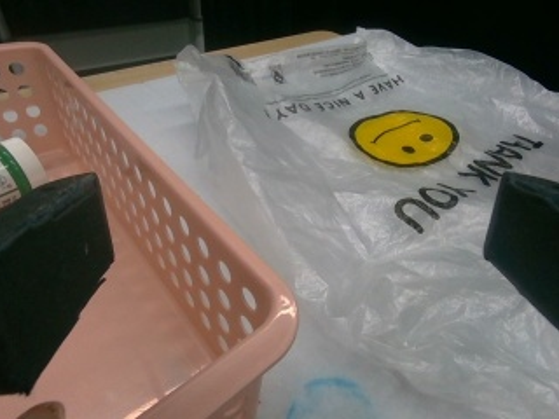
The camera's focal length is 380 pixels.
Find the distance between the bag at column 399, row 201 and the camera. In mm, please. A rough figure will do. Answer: around 284mm
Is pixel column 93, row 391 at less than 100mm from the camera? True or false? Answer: false
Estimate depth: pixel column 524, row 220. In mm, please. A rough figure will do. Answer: around 71mm
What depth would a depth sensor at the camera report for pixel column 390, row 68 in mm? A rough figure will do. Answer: around 466mm
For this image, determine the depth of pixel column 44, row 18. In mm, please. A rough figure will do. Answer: around 1348mm
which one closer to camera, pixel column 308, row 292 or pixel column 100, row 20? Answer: pixel column 308, row 292
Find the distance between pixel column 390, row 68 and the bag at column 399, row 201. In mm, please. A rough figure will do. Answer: around 253mm
